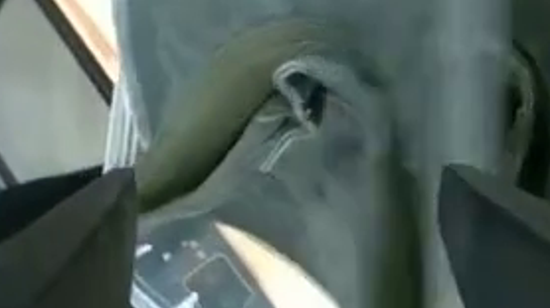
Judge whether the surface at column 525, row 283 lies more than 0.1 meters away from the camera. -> no
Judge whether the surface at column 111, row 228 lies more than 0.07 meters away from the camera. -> yes
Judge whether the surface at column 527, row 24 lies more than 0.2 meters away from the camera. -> yes
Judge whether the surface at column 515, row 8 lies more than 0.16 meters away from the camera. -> yes
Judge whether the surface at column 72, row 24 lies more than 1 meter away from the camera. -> no
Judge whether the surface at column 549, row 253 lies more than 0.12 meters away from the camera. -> no
